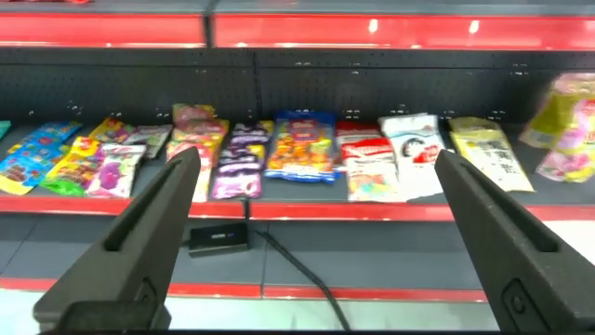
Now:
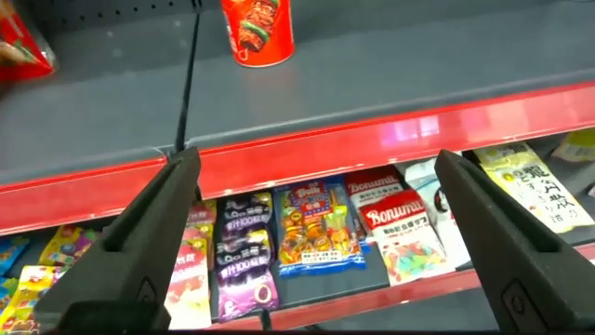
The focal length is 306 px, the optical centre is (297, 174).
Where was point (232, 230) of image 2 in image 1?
[236, 142]
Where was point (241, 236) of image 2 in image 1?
[242, 147]
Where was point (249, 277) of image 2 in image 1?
[241, 174]
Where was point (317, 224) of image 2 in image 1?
[303, 148]
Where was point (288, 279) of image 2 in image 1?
[271, 182]
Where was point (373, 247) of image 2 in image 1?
[343, 174]
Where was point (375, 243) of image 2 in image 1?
[345, 171]
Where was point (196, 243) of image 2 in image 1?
[206, 143]
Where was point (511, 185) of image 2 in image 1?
[471, 150]
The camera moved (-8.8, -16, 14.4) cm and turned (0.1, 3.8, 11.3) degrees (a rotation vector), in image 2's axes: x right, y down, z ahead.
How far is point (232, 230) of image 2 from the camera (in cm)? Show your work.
Match in image 1: (236, 142)
Lens distortion: small
Without the rotation = (236, 142) rotated by (-0.1, -3.8, -11.3) degrees = (210, 157)
Disparity in y = 157 - 230 = -73 px
Pixels from centre = 157 - 174 = -17 px
Depth = (focal length * move down - pixels from centre * move ahead) / disparity = (306 * (-16) - (-17) * 14.4) / (-73) = (-4896 - (-244.8)) / (-73) = -4651.2 / (-73) = 63.7 cm
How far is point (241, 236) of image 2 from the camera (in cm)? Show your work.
Match in image 1: (242, 147)
Lens distortion: small
Without the rotation = (242, 147) rotated by (-0.1, -3.8, -11.3) degrees = (217, 161)
Disparity in y = 161 - 236 = -75 px
Pixels from centre = 161 - 174 = -13 px
Depth = (focal length * move down - pixels from centre * move ahead) / disparity = (306 * (-16) - (-13) * 14.4) / (-75) = (-4896 - (-187.2)) / (-75) = -4708.8 / (-75) = 62.8 cm
